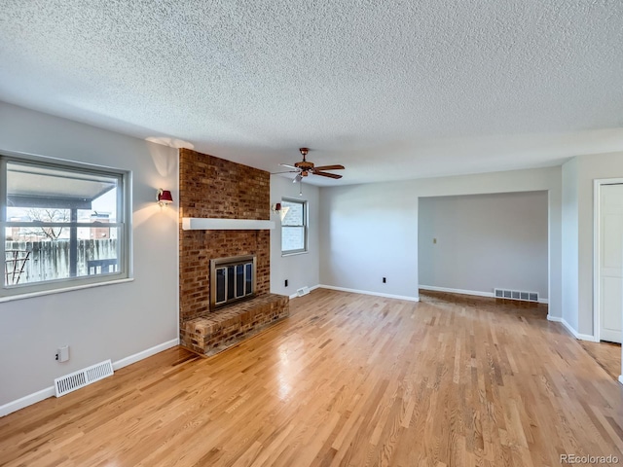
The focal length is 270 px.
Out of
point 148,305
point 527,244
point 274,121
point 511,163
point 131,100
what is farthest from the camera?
point 527,244

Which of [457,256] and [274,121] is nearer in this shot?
[274,121]

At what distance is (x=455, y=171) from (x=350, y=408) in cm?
418

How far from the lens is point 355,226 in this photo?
20.6 feet

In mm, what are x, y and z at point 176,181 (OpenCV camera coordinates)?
(-1724, -666, 3482)

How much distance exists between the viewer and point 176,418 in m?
2.17

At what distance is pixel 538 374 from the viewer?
2812mm

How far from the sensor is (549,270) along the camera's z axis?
446 cm

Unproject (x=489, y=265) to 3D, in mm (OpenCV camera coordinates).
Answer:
(3854, 686, 5906)

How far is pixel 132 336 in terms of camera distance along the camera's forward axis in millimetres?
3064

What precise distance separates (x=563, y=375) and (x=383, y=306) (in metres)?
2.69

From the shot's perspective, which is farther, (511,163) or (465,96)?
(511,163)

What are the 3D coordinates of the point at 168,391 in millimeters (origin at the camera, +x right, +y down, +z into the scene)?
(-1328, 1473, 2535)

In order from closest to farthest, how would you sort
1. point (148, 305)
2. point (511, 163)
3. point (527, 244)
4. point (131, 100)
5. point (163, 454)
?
point (163, 454) → point (131, 100) → point (148, 305) → point (511, 163) → point (527, 244)

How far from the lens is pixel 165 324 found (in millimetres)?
3389

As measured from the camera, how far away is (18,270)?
7.73 feet

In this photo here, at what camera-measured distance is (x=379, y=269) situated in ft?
19.6

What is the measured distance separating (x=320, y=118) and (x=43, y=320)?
10.1 feet

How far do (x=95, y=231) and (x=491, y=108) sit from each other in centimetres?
392

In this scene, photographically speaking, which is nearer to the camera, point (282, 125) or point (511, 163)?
point (282, 125)

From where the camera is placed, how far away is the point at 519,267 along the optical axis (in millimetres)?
5629

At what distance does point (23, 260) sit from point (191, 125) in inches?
74.3

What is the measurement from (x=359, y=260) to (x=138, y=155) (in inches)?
183
